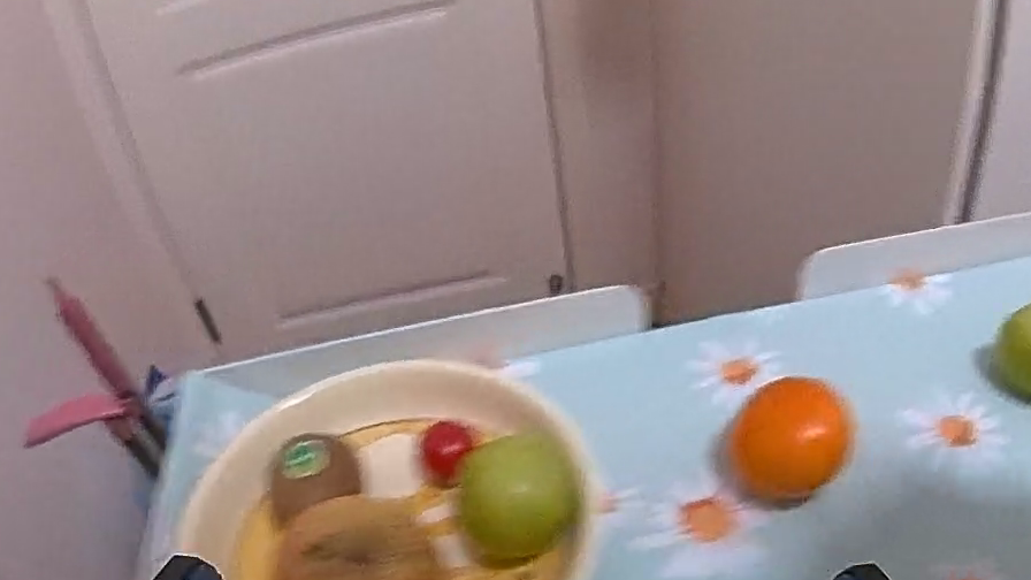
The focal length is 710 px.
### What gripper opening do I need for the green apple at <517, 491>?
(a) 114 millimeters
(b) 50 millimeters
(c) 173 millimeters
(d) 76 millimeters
b

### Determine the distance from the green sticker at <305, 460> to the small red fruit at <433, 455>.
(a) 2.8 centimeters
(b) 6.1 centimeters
b

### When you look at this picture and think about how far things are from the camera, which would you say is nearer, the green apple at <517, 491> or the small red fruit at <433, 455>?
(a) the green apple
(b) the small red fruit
a

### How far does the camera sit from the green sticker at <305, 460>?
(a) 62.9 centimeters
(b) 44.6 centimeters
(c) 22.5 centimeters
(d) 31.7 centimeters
d

